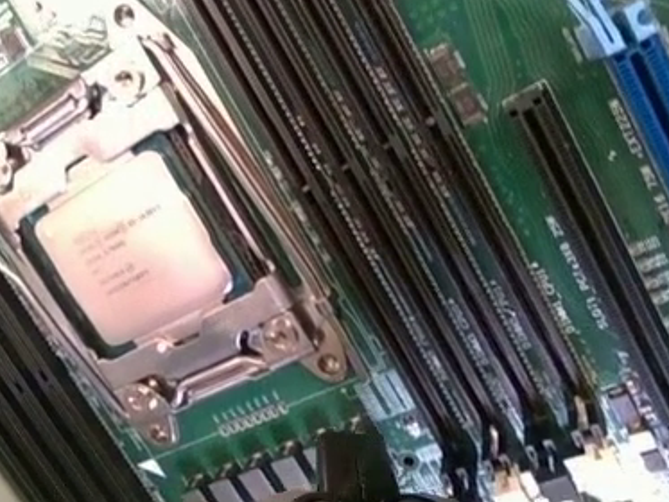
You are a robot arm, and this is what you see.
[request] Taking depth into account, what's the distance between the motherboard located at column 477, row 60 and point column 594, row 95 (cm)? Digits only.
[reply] 2.4
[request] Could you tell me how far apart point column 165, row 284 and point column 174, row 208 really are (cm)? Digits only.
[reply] 2.0
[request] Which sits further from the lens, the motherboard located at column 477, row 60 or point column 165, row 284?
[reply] point column 165, row 284
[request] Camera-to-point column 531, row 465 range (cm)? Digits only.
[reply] 15.9
